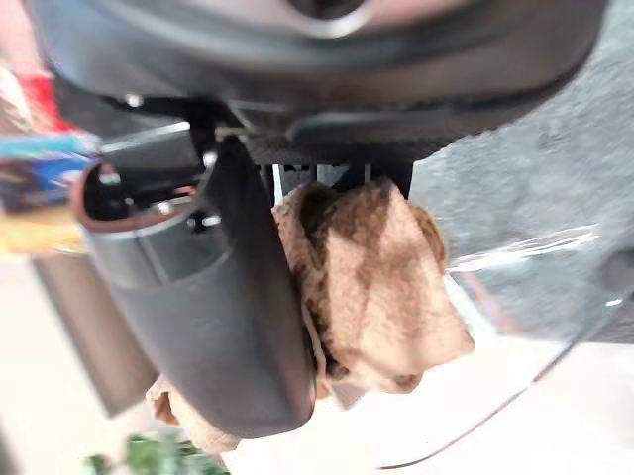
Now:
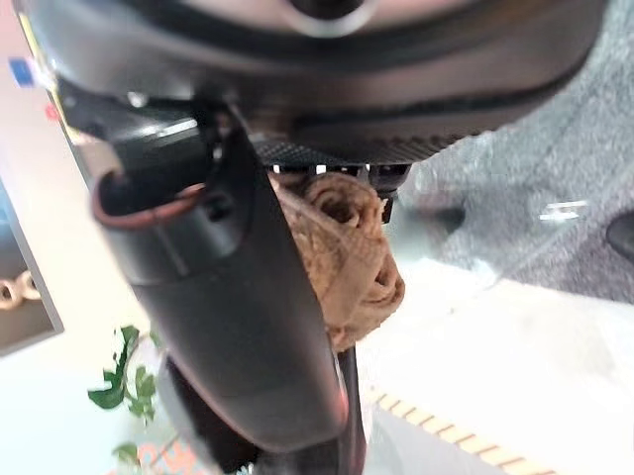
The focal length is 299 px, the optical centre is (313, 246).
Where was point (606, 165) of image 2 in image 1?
[582, 210]
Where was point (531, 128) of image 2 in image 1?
[495, 184]
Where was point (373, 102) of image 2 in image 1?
on the gripper
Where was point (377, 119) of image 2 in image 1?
on the gripper
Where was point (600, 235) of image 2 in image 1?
[597, 280]
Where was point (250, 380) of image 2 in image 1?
moved
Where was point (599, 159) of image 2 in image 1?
[573, 205]
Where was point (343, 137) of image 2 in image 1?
on the gripper
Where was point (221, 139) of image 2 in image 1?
on the gripper
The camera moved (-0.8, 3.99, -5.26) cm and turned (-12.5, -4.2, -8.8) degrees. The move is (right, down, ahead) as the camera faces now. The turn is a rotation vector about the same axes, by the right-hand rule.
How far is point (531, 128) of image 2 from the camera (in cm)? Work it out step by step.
Same point in image 1: (495, 184)
Lens distortion: small
Without the rotation = (495, 184) rotated by (12.5, 4.2, 8.8) degrees = (553, 141)
Disparity in x = 553 - 531 = 22 px
Pixels from centre = 553 - 313 = 240 px
Depth = (focal length × move right - pixels from centre × move ahead) / disparity = (299 × (-0.8) - 240 × (-5.26)) / 22 = (-239.2 - (-1262.4)) / 22 = 1023.2 / 22 = 46.5 cm
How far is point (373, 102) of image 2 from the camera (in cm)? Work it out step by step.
Same point in image 1: it moves with the camera, so can't triangulate
Depth by eye ≈ 4.9 cm
